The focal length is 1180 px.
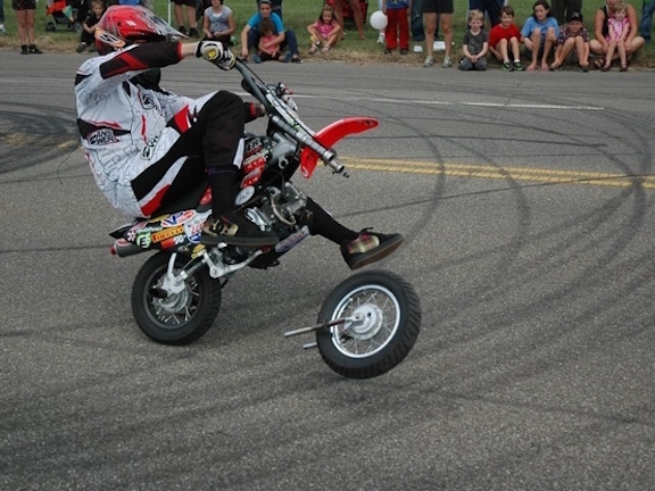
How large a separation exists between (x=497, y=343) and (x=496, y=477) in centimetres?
142

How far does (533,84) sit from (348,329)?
393 inches

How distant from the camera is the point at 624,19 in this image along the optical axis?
16.2m

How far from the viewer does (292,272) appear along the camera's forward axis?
22.7 ft

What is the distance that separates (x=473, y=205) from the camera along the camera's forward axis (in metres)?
8.37

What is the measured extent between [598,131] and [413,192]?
3.13m

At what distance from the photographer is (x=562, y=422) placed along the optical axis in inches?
189

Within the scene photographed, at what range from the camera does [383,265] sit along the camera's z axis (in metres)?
7.03

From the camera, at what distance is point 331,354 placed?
517cm

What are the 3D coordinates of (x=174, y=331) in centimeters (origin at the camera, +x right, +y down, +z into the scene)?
(-74, 42, 571)

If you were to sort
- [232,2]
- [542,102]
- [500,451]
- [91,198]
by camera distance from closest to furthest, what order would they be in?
[500,451] < [91,198] < [542,102] < [232,2]

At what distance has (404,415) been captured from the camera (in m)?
4.88

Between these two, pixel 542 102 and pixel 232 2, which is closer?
pixel 542 102

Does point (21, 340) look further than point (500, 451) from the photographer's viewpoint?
Yes

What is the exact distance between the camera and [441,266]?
22.9 ft

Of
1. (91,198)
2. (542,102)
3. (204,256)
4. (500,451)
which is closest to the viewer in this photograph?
(500,451)

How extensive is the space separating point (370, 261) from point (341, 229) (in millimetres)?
233

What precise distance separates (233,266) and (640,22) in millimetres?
13482

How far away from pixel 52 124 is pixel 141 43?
6.58 m

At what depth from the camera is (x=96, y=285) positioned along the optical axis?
6.75 m

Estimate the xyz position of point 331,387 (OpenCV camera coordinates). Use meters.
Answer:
(0.02, 0.62, 5.21)

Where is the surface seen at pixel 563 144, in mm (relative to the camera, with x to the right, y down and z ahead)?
(2089, -891, 10489)

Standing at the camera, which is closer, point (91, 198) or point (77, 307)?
point (77, 307)
